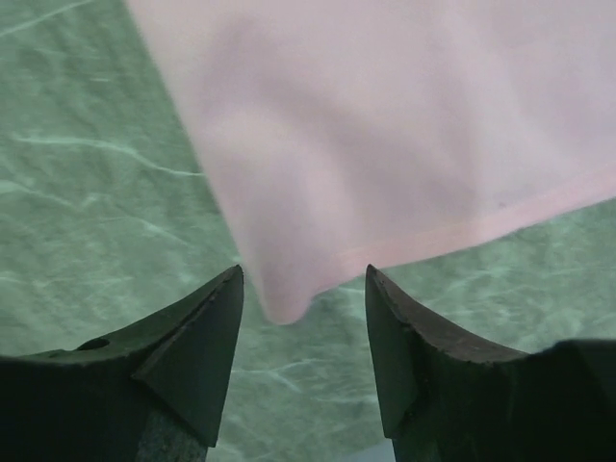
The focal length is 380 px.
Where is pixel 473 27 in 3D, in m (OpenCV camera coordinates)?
(0.069, -0.088, 0.163)

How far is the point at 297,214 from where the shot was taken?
0.188 m

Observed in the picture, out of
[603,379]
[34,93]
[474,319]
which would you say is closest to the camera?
[603,379]

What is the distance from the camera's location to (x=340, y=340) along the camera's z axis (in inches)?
9.09

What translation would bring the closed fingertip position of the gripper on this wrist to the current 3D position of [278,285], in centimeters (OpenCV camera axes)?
(-1.5, 1.2, 5.6)

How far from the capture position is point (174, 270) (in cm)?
19.2

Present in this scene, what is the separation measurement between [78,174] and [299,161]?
97mm

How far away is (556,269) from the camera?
0.236 meters

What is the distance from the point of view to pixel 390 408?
9.5 centimetres

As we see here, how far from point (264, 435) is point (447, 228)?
0.608ft

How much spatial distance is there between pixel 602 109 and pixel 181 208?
216mm

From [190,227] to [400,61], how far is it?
4.85 inches

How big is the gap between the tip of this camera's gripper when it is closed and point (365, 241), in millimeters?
60

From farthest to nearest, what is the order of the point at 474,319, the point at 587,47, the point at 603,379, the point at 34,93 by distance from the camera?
the point at 474,319, the point at 587,47, the point at 34,93, the point at 603,379

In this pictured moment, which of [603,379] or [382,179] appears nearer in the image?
[603,379]

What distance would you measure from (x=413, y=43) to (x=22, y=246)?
0.198 m

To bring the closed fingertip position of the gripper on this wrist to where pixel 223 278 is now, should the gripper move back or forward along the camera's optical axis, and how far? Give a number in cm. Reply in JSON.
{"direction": "back", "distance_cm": 2.1}

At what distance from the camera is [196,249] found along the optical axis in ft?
0.619

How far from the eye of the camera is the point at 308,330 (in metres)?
0.223

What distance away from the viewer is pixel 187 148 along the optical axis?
0.547 feet

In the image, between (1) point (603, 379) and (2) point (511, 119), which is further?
(2) point (511, 119)

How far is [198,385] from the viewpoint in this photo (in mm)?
94

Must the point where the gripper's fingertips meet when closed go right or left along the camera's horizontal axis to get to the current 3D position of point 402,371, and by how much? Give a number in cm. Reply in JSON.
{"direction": "right", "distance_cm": 2.4}

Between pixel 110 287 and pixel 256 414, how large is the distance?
4.99 inches

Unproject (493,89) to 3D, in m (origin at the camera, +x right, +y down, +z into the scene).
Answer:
(0.083, -0.066, 0.176)

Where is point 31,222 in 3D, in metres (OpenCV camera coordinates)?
(-0.128, -0.003, 0.169)

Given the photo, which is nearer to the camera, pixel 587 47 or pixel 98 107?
pixel 98 107
